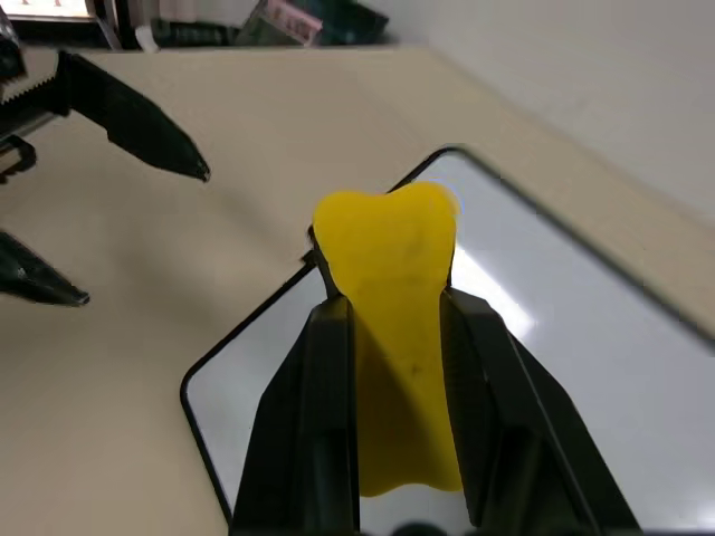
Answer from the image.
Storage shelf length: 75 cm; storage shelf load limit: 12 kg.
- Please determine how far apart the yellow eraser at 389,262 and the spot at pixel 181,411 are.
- approx 18.9 centimeters
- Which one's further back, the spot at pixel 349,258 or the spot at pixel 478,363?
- My answer is the spot at pixel 349,258.
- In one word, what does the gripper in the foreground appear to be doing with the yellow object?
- Holding
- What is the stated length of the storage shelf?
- The stated length of the storage shelf is 75 cm.
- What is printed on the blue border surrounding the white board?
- The border is black, not blue.
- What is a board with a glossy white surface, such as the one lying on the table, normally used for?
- Writing and drawing with erasable markers.
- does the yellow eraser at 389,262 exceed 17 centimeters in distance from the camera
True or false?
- False.
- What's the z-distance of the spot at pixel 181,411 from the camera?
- Depth: 24.0 centimeters.
